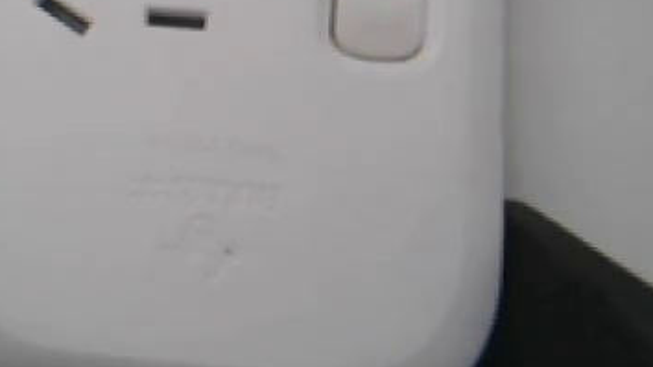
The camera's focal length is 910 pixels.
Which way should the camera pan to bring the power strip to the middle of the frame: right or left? left
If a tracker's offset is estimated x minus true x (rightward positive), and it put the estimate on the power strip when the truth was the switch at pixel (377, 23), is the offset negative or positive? negative
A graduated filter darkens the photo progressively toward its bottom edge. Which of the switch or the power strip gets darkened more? the power strip
